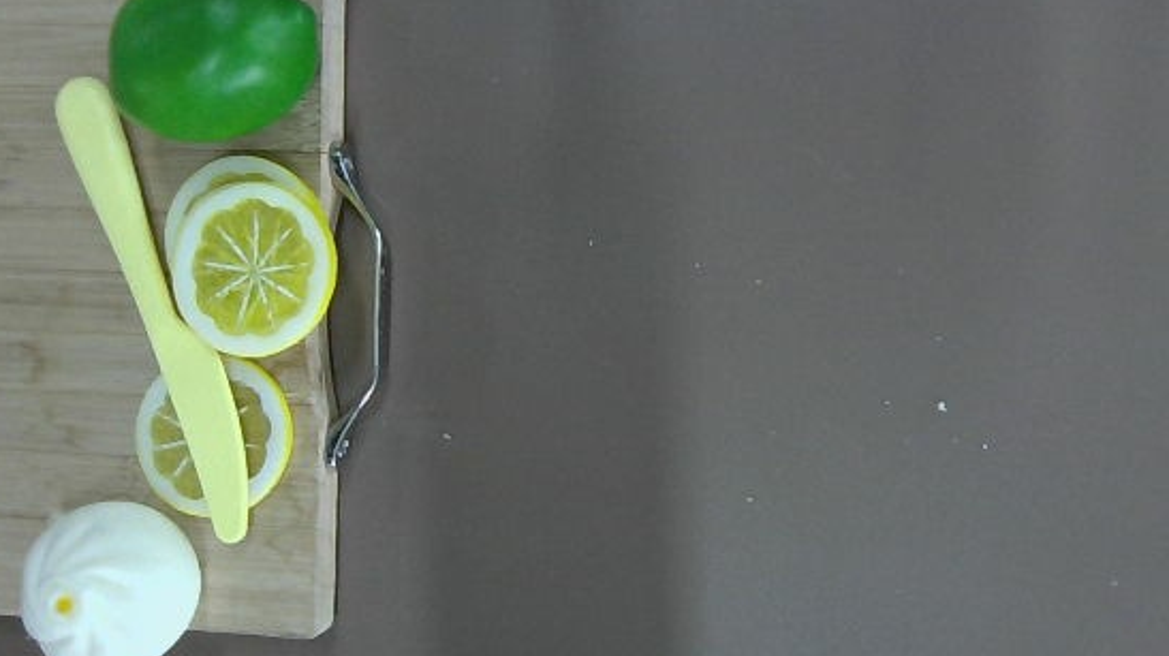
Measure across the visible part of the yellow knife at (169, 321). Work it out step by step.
Physical size ≈ 16.9 cm
Endpoints: (77, 80), (247, 522)
Apparent size = √((247 - 77)² + (522 - 80)²) = 474 px
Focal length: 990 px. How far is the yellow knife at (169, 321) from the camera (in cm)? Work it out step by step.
Depth = focal length × physical size / apparent size = 990 × 16.9 / 474 = 35.3 cm
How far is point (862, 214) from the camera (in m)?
0.344
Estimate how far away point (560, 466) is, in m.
0.359
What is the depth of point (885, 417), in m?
0.345
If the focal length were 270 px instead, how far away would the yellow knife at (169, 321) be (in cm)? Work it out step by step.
Depth = focal length × physical size / apparent size = 270 × 16.9 / 474 = 9.6 cm
